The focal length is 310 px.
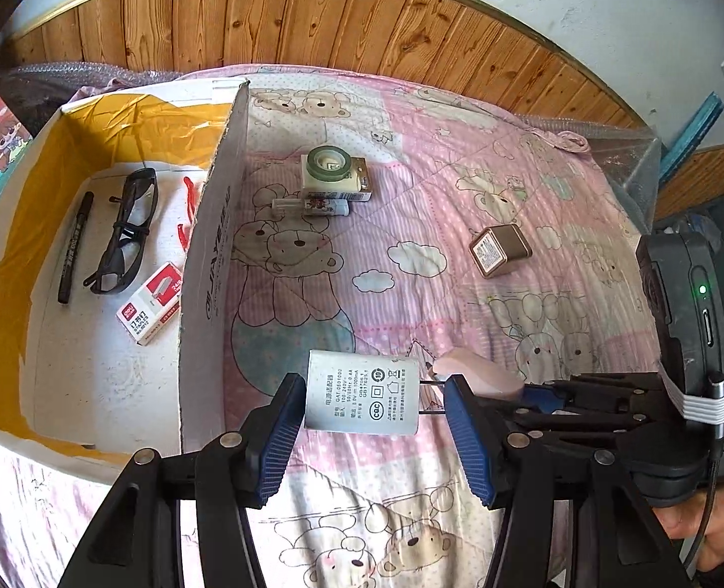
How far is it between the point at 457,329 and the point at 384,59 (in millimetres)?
473

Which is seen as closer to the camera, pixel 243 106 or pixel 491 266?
pixel 243 106

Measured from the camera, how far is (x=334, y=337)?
0.867 ft

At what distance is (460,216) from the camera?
1.189 feet

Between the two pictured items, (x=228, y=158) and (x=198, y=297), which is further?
(x=228, y=158)

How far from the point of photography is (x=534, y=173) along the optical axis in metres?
0.489

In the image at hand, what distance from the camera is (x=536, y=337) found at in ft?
1.063

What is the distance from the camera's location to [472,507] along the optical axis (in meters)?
0.221

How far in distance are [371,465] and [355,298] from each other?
0.149 meters

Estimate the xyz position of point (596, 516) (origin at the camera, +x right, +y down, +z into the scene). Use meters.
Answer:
(0.052, 0.050, 0.040)

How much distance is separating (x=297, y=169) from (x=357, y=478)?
32.5 cm

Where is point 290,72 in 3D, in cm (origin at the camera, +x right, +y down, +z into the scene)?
(-12.1, -36.6, 40.6)

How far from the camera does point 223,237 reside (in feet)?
0.698

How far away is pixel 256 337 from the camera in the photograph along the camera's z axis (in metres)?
0.246

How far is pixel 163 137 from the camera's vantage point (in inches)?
9.63

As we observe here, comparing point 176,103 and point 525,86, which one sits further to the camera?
point 525,86

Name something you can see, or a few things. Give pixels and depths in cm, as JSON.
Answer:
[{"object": "white power adapter", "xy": [362, 401], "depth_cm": 10.4}, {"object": "small tube", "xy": [319, 206], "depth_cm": 30.9}, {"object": "gold tin", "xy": [500, 251], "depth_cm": 30.8}, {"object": "pink bear quilt", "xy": [425, 311], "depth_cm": 30.1}, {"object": "green tape roll", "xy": [329, 162], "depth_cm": 31.3}, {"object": "cardboard box", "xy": [214, 261], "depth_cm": 18.6}]

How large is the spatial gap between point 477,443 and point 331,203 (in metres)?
0.283
